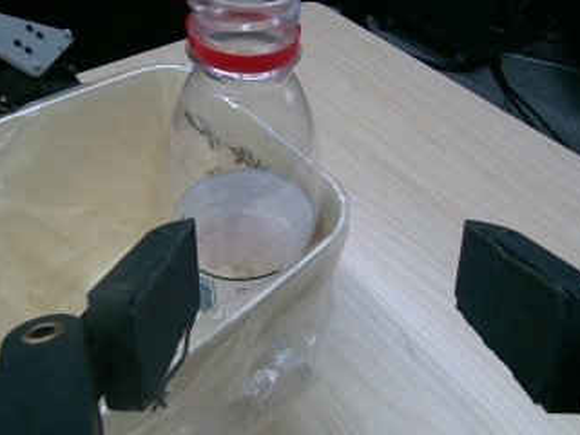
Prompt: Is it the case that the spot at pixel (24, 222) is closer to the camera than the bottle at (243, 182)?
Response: Nope.

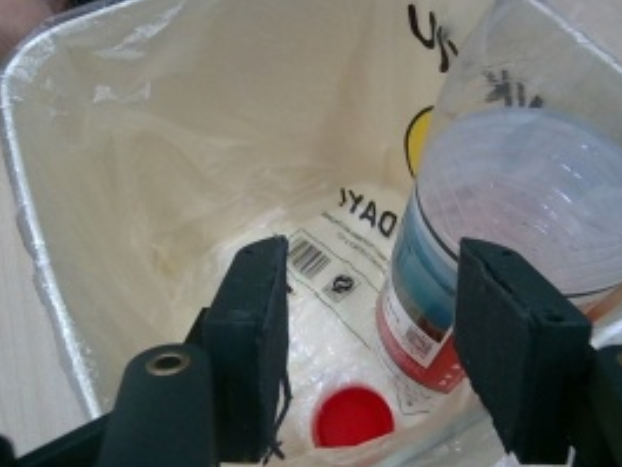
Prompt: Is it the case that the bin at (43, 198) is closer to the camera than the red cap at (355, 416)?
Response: Yep.

